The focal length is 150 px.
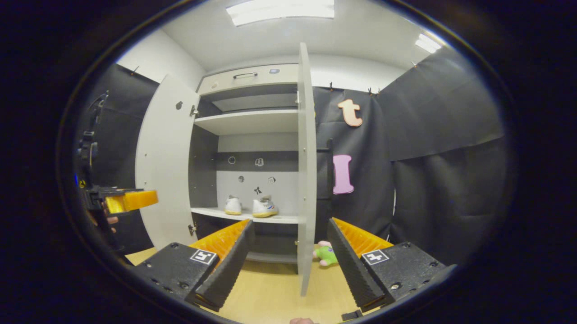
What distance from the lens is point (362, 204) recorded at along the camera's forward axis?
0.942m

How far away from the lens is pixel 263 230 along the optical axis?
724mm

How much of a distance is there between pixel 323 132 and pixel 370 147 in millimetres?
400

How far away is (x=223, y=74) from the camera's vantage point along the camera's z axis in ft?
1.740

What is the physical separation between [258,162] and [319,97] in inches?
32.39

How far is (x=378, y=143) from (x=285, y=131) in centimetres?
75.1

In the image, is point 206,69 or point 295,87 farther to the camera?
point 206,69

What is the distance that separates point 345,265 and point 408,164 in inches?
40.91

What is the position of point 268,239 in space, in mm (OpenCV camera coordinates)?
(-105, 430, 641)

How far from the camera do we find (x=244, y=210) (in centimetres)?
72.2

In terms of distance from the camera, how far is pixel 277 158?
777 millimetres

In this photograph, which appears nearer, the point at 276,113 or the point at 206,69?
the point at 276,113

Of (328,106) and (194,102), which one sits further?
(328,106)

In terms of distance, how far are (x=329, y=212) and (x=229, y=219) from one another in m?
0.682

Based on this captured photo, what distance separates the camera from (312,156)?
234 millimetres

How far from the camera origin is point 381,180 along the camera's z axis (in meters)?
0.937

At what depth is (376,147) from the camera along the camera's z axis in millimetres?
976

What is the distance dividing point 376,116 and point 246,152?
1079 millimetres

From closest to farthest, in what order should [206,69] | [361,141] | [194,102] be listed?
[194,102]
[361,141]
[206,69]

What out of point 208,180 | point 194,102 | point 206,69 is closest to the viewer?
point 194,102

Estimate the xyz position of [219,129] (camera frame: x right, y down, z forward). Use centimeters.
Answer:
(-37.4, -21.5, 68.9)

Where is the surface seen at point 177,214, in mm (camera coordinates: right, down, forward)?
(-431, 217, 397)

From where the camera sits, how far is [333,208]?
96.8 centimetres
